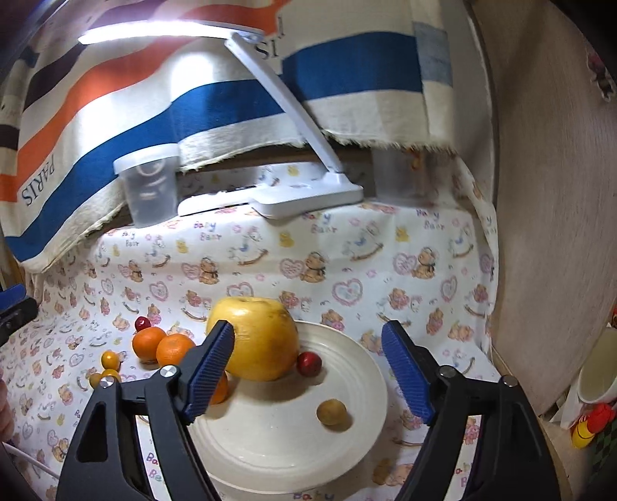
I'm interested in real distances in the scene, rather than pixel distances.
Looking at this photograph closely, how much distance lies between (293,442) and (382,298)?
183 mm

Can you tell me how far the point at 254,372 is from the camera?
0.183 meters

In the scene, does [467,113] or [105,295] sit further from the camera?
[105,295]

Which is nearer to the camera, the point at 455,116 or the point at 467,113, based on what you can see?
the point at 455,116

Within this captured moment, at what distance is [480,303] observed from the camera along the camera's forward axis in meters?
0.254

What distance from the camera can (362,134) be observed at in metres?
0.202

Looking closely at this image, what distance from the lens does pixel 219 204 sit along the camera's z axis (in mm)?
302

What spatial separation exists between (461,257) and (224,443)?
326mm

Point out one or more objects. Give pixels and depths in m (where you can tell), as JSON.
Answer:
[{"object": "tablecloth", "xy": [386, 270], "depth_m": 0.265}, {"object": "striped cloth", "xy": [127, 116]}, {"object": "plate", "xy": [359, 385], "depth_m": 0.200}]

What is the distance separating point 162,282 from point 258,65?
30.2 cm

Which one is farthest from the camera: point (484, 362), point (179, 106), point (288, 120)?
point (288, 120)

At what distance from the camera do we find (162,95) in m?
0.245

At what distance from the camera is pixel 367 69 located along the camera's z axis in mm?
158

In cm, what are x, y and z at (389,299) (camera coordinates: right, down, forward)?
(9.4, 4.6, 26.1)

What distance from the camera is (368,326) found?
0.885 feet

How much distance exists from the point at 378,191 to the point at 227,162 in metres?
0.242

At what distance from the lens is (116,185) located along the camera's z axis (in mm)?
264

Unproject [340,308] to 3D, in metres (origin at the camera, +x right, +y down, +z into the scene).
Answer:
(0.039, 0.058, 0.280)
